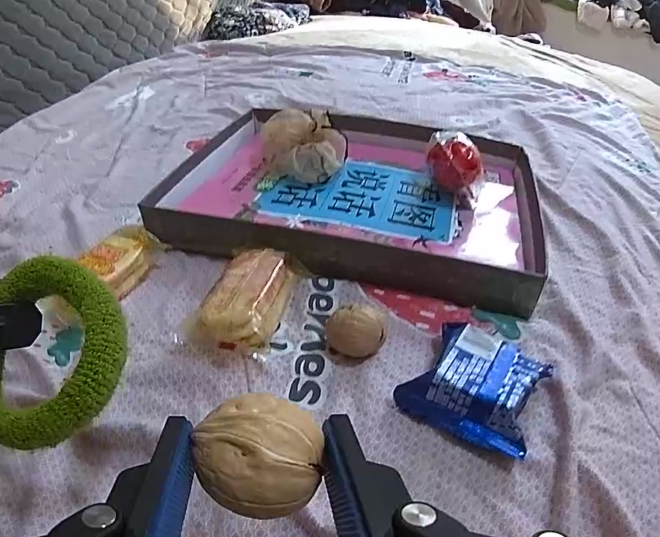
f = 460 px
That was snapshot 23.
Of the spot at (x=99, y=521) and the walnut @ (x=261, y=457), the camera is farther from the walnut @ (x=261, y=457).
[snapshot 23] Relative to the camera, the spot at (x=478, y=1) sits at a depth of 202.4 cm.
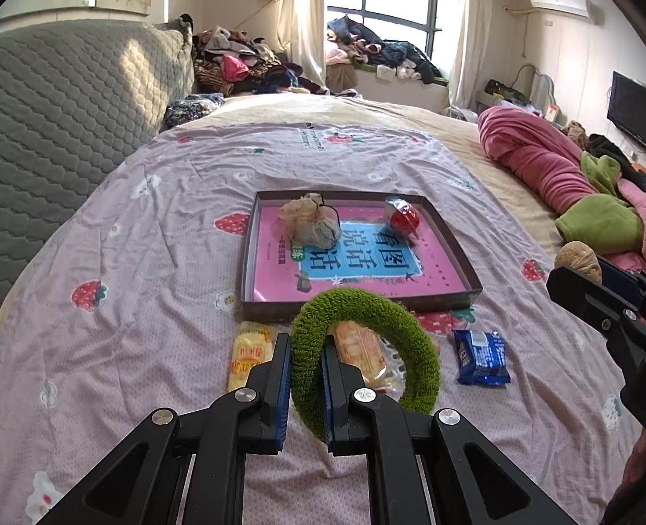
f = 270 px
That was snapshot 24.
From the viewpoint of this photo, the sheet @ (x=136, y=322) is 25.6 cm away.
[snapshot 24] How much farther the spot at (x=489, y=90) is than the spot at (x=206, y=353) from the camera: 197.9 cm.
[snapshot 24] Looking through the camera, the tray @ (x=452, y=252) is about 38.8 cm away.
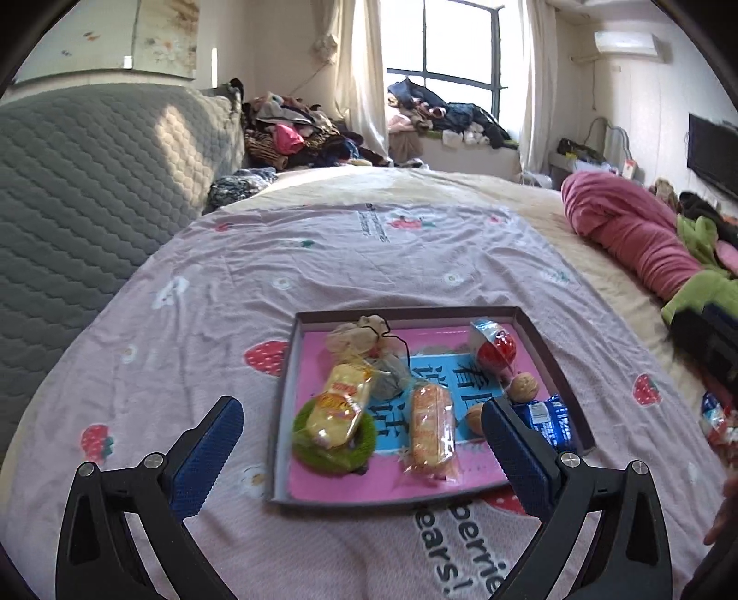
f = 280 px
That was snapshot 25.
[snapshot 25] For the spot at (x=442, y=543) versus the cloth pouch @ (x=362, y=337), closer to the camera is the spot at (x=442, y=543).
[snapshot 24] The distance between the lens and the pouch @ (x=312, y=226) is 37.5 cm.
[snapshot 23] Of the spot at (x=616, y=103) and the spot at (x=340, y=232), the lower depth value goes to the spot at (x=340, y=232).
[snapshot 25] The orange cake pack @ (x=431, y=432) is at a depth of 22.3 cm.
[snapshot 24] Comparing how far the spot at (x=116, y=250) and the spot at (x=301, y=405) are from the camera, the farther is the spot at (x=116, y=250).
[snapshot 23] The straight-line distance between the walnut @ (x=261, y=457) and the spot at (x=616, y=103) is 95.8 cm.
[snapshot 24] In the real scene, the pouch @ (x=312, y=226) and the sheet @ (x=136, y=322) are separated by 26.3 cm, point to point.
